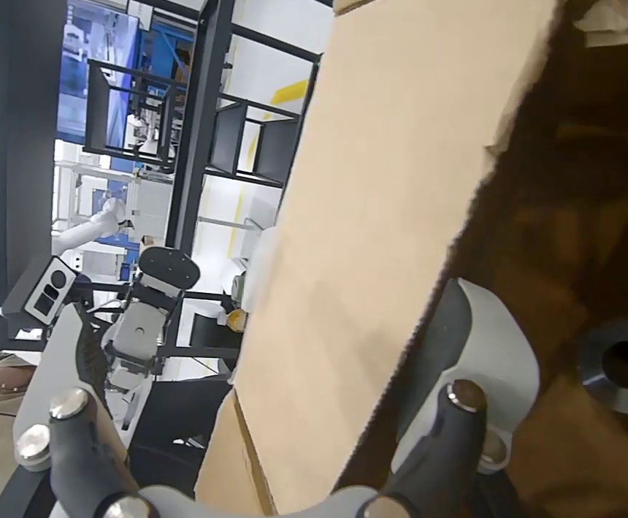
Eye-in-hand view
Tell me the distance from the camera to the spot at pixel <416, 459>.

approx. 0.067 m

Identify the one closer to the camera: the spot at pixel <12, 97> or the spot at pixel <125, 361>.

the spot at pixel <125, 361>

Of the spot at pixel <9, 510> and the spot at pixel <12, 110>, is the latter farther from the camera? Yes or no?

yes

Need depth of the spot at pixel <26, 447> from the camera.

approx. 0.068 m

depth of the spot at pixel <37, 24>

approx. 0.571 m

